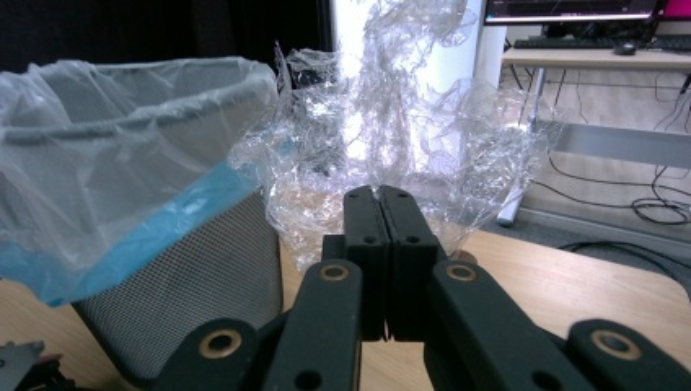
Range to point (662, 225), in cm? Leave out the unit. 153
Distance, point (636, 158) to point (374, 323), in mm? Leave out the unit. 1917
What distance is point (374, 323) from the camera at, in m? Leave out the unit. 0.08
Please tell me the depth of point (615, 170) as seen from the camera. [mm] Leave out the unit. 1965
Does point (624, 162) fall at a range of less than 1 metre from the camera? no
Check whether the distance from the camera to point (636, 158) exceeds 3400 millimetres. no
